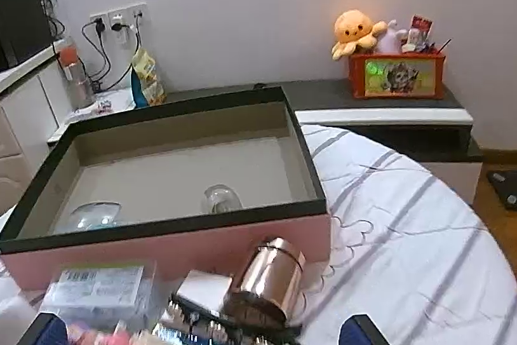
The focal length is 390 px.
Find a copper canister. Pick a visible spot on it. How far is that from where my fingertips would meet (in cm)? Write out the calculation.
Where the fingertips would meet: pixel (204, 324), depth ≈ 12.9 cm
Copper canister: pixel (263, 295), depth ≈ 24.4 cm
Forward = object depth - fingertip depth = 24.4 - 12.9 = 11.5 cm
Right of the fingertips ≈ 3.9 cm
Down from the fingertips ≈ 1.4 cm
Total distance = sqrt(forward^2 + right^2 + down^2) = sqrt(11.5^2 + 3.9^2 + 1.4^2) = 12.2 cm
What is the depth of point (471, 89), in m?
1.25
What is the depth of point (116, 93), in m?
1.55
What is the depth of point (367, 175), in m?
0.37
